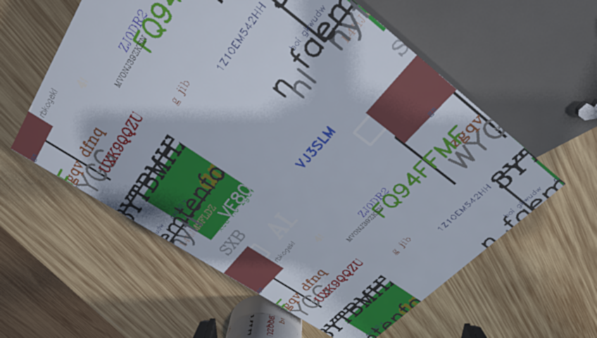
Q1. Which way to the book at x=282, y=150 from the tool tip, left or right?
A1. left

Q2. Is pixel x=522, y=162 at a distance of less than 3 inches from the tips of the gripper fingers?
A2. Nope

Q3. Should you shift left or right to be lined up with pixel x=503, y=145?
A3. right

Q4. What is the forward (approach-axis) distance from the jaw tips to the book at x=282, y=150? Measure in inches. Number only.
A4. 2.7

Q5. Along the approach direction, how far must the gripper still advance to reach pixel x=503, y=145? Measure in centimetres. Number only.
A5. 6.8

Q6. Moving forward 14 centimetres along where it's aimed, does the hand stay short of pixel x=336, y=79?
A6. Nope

